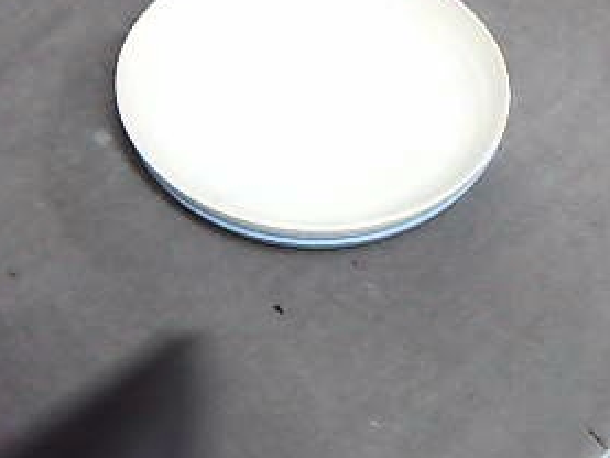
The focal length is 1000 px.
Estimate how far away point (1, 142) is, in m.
0.513
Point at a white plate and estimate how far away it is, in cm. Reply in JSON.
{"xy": [313, 97], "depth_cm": 54.7}
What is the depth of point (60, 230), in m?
0.487
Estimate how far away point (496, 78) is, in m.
0.560
